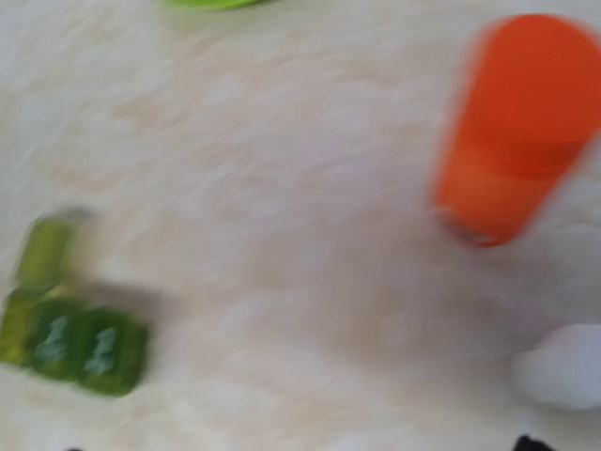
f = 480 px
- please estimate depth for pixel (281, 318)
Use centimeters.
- 23.3 cm
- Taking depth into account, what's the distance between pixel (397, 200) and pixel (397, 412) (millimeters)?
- 105 mm
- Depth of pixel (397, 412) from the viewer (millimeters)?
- 210 mm
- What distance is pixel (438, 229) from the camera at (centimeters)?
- 23.5 cm
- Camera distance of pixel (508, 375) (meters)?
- 0.207 m
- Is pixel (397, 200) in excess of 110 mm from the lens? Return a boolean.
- true
